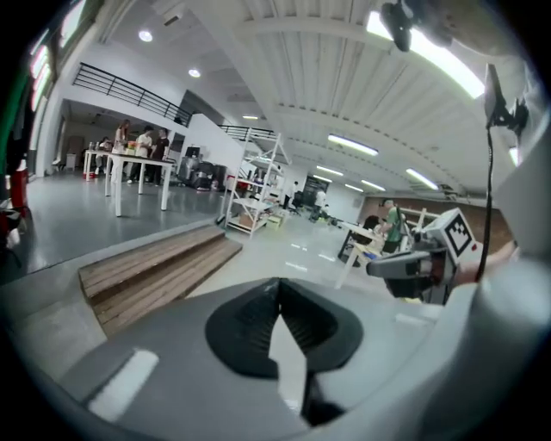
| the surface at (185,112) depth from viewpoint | 477 cm. |
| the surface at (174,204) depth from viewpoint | 198 cm. |
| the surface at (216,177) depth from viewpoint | 447 cm. |
